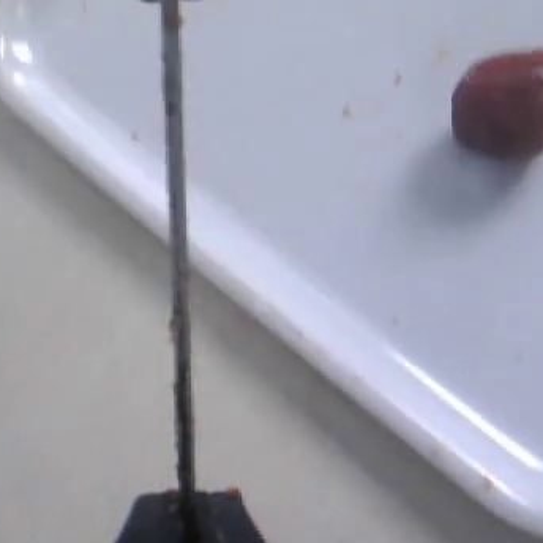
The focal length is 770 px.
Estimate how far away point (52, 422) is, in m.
0.254
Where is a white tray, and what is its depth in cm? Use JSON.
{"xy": [496, 308], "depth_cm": 20.9}
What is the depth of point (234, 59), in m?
0.252
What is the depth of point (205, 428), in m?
0.233
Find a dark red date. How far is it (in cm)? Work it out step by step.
Position in the image: (513, 95)
Opposite edges: (513, 52), (513, 158)
Apparent size = 158 - 52 = 106 px
Actual size: about 2.6 cm
Distance from the camera = focal length * actual size / apparent size = 770 * 2.6 / 106 = 18.9 cm
